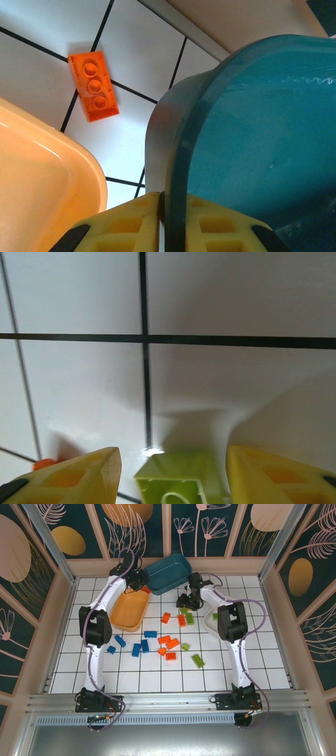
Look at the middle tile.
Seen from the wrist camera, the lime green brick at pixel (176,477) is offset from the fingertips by 0.1 centimetres right.
